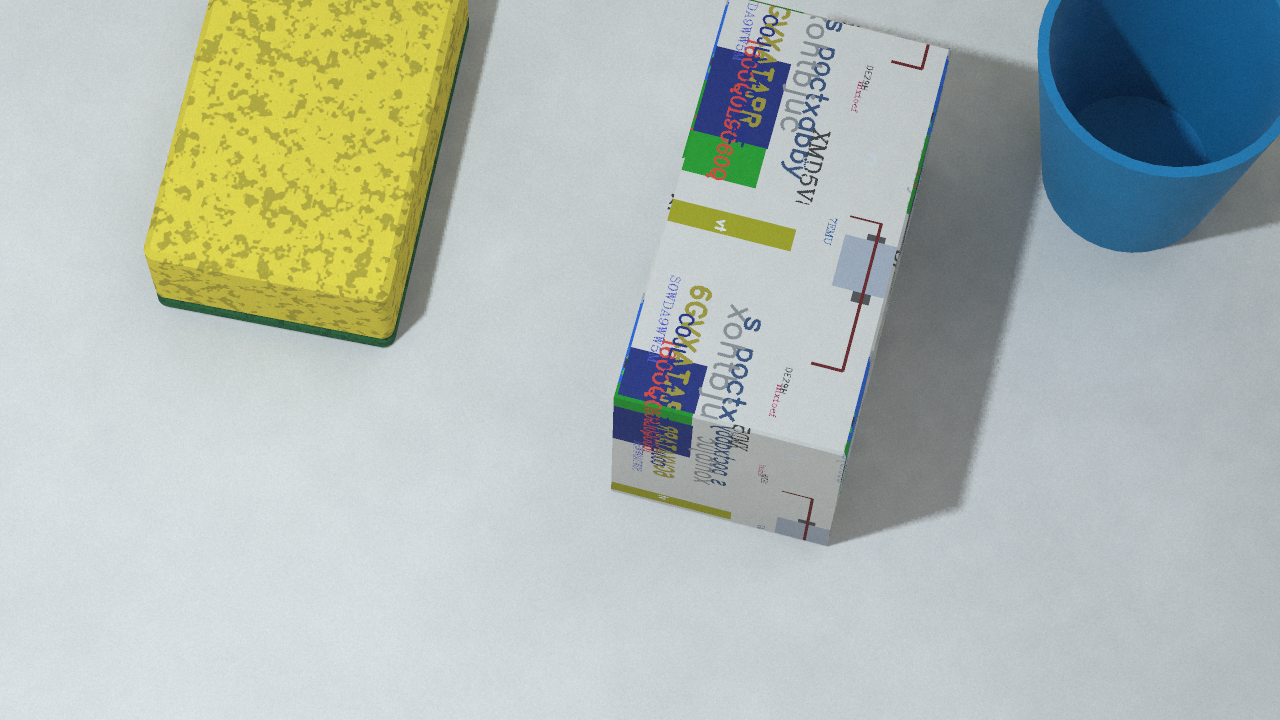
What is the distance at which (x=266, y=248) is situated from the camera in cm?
97.7

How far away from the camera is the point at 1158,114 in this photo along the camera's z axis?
1.033m

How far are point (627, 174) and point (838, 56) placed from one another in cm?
9.6

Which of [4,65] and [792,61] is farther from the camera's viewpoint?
[4,65]

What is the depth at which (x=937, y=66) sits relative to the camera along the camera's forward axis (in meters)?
0.955

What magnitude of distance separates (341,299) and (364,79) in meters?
0.064

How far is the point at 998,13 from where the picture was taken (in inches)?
41.24

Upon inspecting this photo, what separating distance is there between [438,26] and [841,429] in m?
0.176

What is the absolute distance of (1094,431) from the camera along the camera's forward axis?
1.003 meters

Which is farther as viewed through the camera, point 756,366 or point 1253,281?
point 1253,281

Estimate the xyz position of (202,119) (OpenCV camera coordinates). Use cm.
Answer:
(-12.1, -6.7, 99.0)

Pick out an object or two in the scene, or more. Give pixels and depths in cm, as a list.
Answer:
- cup (1153, 111): 103.3 cm

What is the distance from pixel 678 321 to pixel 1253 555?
0.602ft

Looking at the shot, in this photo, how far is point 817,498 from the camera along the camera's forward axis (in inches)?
37.54

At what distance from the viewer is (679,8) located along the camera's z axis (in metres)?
1.046

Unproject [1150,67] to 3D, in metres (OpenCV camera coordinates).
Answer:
(0.146, -0.084, 1.021)

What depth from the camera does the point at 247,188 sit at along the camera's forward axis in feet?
3.225
